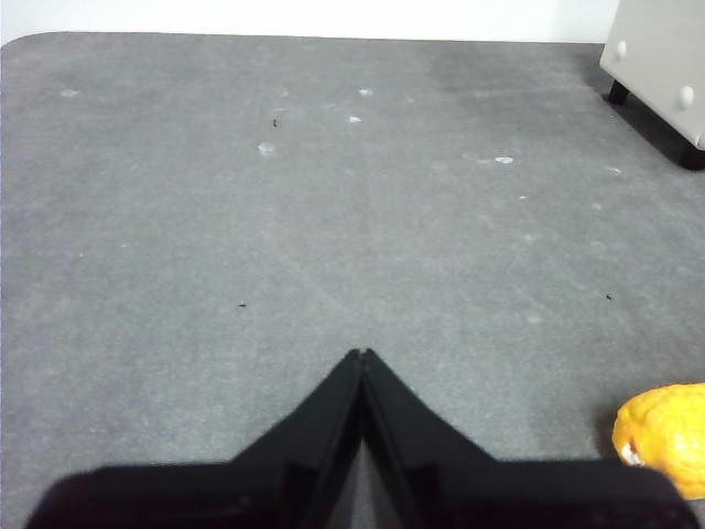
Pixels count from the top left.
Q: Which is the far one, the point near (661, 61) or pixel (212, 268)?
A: The point near (661, 61)
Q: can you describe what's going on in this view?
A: a black gripper is pointing out over a mostly empty grey surface with some pale marks and dark specks on it. a bumpy yellow object is partly in view at the lower right, and the corner of a pale box-like thing on dark feet shows at the upper right. nothing is being held right now.
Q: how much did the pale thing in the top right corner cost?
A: can't tell that from a photo
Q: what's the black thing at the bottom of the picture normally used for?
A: gripping and picking things up
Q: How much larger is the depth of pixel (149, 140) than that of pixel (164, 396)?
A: 19.5 cm
